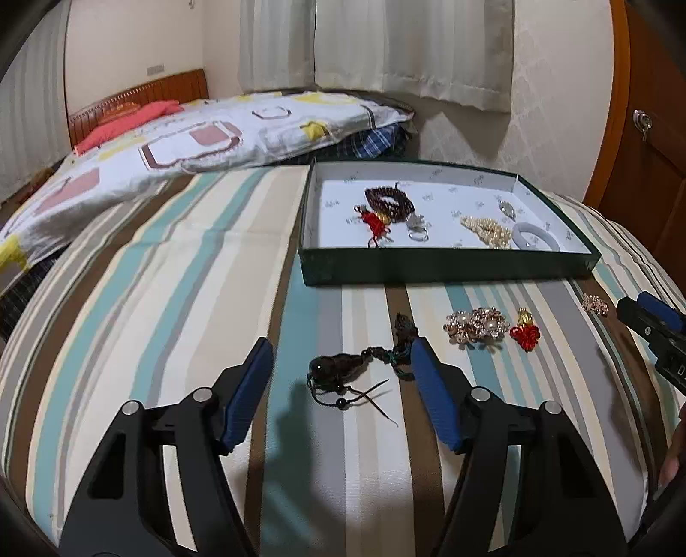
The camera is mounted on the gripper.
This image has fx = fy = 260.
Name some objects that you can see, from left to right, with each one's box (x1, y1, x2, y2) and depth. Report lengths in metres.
red tassel charm: [355, 205, 392, 247]; 0.246 m
dark brown bead bracelet: [365, 183, 415, 223]; 0.268 m
silver brooch: [405, 213, 429, 242]; 0.262 m
silver brooch: [443, 307, 509, 344]; 0.156 m
silver brooch: [499, 200, 516, 222]; 0.299 m
red tassel charm: [510, 308, 541, 353]; 0.154 m
silver ring: [512, 223, 560, 252]; 0.246 m

